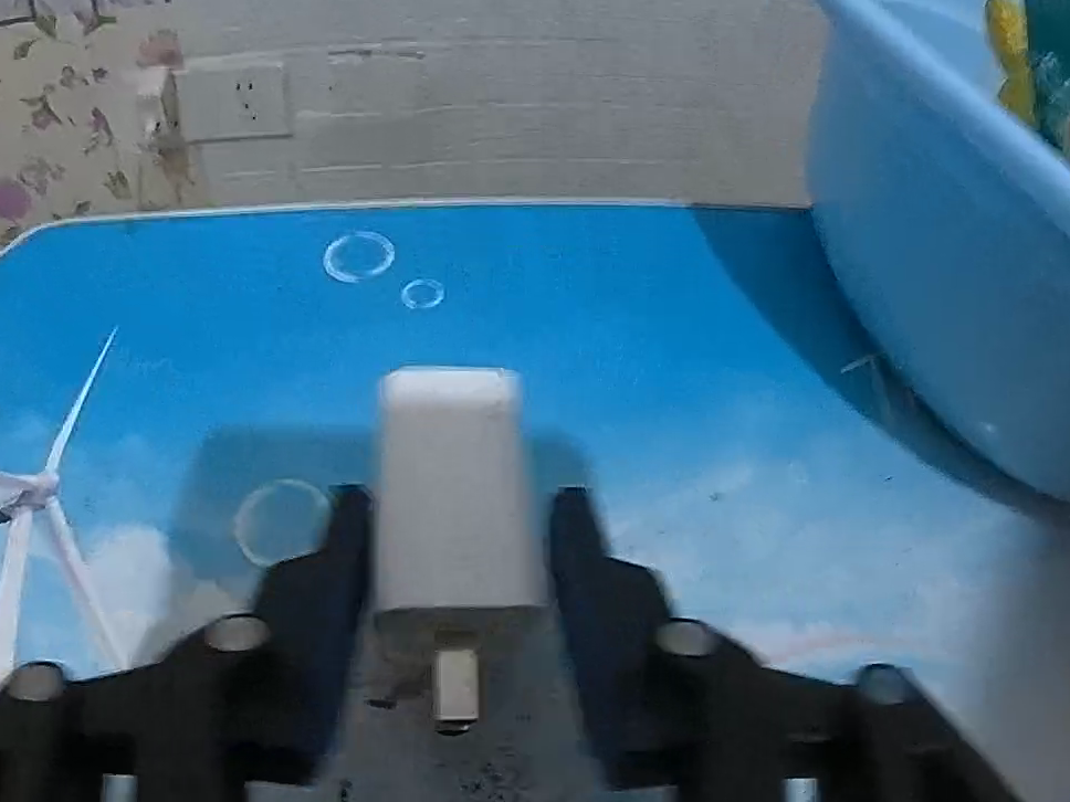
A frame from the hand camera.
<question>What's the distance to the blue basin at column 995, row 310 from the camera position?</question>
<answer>11.4 centimetres</answer>
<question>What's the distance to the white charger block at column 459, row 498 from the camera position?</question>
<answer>10.3 centimetres</answer>
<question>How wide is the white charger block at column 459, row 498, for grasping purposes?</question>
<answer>2.6 centimetres</answer>
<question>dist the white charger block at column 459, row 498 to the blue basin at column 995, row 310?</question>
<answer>12.1 centimetres</answer>
